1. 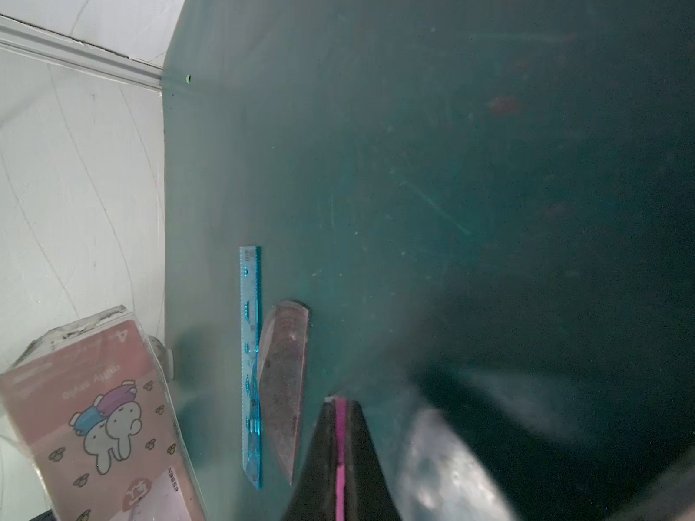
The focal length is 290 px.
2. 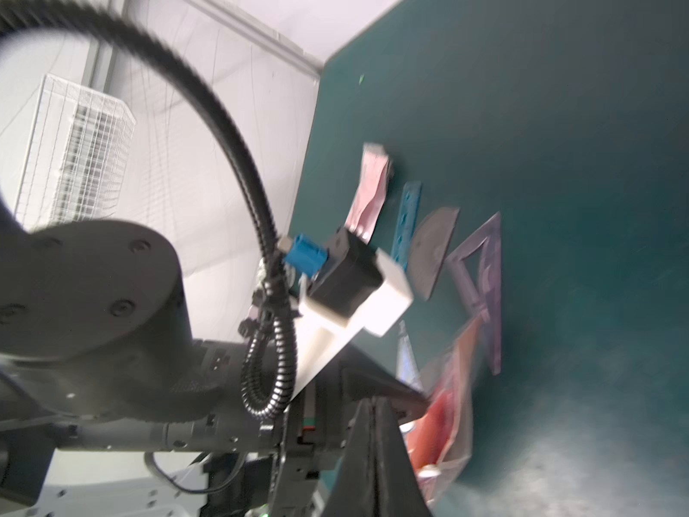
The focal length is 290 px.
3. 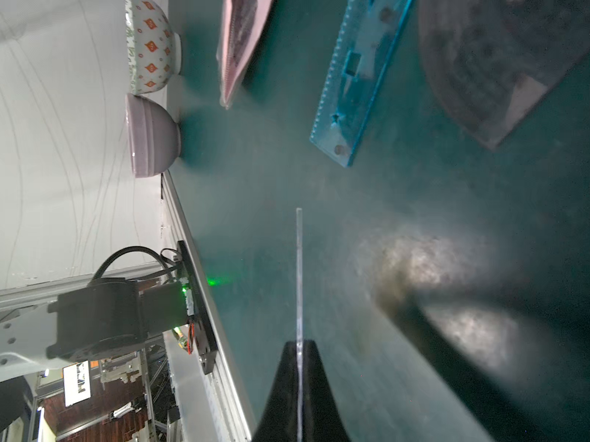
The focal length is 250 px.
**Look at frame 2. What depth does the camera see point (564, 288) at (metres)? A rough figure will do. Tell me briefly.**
Its depth is about 0.21 meters.

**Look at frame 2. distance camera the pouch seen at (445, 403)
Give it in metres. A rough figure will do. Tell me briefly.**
That's 0.21 meters.

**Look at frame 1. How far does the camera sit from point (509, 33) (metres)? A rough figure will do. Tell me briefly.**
0.08 meters or so.

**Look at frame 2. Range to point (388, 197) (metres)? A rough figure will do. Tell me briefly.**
0.41 meters.

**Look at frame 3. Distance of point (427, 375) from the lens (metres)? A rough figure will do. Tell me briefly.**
Roughly 0.10 meters from the viewpoint.

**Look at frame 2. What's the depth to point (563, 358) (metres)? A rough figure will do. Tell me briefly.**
About 0.20 meters from the camera.

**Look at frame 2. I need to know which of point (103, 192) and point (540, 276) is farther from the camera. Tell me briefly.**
Probably point (103, 192).

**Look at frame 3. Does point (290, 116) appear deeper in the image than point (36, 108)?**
no

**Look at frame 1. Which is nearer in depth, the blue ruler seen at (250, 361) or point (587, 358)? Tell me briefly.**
The nearer one is point (587, 358).

